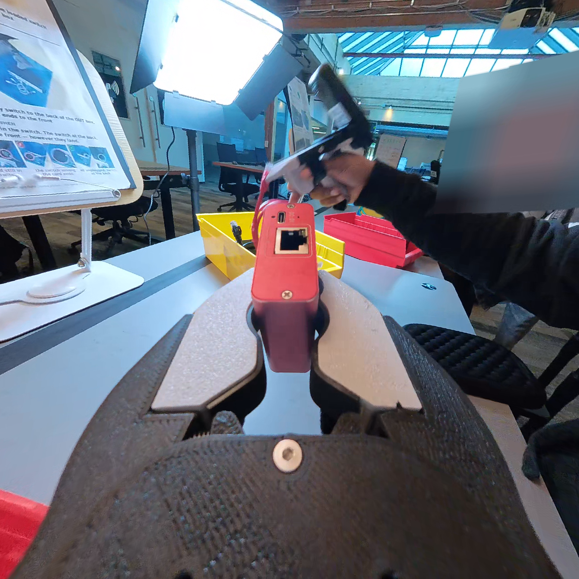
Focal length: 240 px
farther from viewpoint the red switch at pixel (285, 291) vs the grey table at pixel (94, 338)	The grey table.
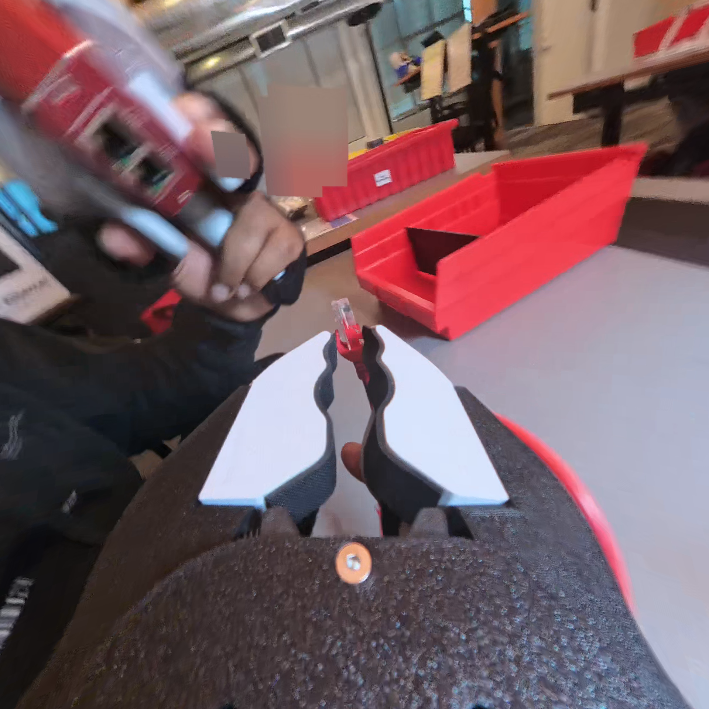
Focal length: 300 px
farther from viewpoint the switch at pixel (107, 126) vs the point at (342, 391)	The point at (342, 391).
